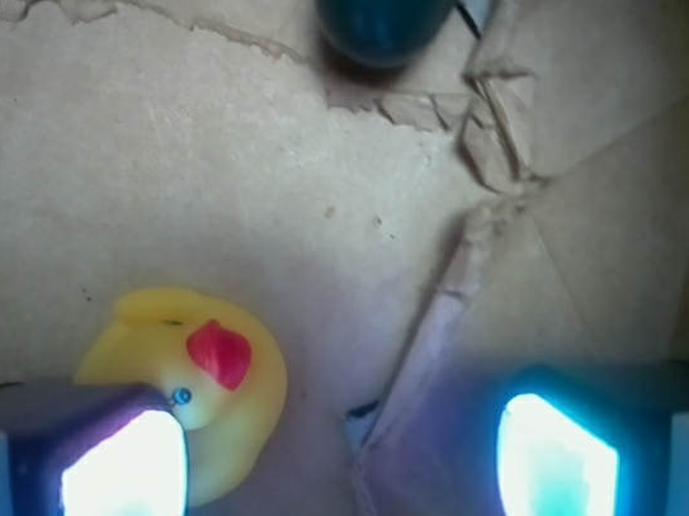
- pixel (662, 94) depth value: 3.2 in
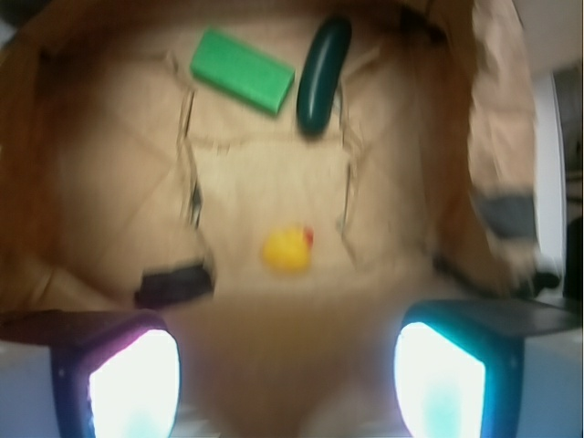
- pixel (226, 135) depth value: 8.0 in
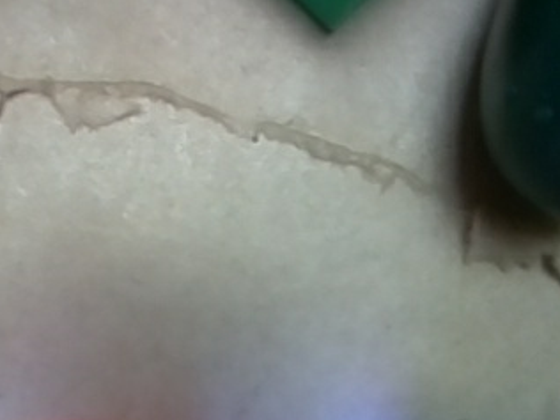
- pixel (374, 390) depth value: 2.6 in
